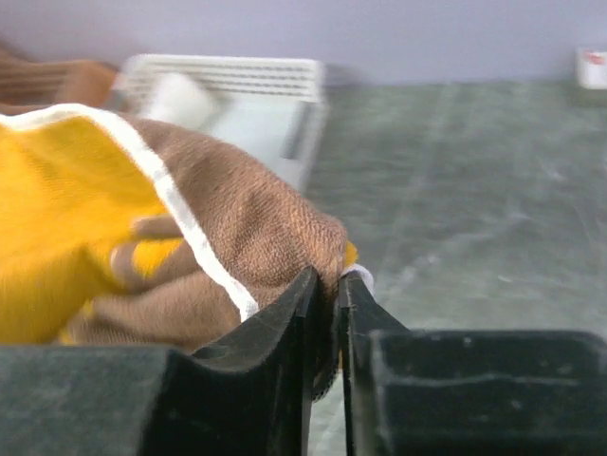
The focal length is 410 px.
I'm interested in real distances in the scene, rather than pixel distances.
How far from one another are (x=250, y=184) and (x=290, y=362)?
0.280 feet

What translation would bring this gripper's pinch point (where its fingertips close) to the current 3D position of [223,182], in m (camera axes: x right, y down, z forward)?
(-0.040, -0.035, 0.011)

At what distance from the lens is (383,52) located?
0.523 meters

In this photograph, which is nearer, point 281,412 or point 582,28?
point 281,412

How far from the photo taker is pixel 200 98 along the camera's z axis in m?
0.599

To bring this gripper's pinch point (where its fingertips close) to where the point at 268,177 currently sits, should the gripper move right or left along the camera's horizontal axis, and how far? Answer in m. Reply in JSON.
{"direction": "left", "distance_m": 0.023}

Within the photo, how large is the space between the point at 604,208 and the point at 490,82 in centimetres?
21.6

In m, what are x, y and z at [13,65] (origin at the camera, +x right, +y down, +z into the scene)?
(-0.451, -0.255, 0.688)

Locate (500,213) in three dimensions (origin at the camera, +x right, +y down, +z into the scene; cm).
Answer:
(22.5, -1.7, 45.0)

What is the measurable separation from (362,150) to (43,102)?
0.518 meters

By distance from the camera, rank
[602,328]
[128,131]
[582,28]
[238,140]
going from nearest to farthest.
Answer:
[128,131], [602,328], [582,28], [238,140]

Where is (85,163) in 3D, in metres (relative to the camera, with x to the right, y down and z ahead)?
(-0.095, -0.028, 0.190)

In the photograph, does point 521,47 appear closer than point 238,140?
Yes

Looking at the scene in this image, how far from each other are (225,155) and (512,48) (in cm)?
46.2

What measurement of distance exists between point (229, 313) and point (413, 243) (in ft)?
1.140

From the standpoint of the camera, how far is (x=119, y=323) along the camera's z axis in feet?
0.586

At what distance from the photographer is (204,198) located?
0.519 ft

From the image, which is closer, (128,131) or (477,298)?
(128,131)

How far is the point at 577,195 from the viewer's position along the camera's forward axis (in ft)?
1.410

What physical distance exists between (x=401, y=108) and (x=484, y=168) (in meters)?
0.141

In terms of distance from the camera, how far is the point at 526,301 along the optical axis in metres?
0.407

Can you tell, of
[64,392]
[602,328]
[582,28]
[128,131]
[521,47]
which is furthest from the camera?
[521,47]

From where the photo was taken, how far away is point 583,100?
1.523 ft

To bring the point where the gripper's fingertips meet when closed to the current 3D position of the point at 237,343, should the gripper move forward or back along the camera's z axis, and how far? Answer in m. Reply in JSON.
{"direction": "back", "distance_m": 0.069}

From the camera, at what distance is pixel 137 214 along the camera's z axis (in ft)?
0.645

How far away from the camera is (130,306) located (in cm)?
17.9

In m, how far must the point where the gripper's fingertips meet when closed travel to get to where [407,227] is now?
0.348
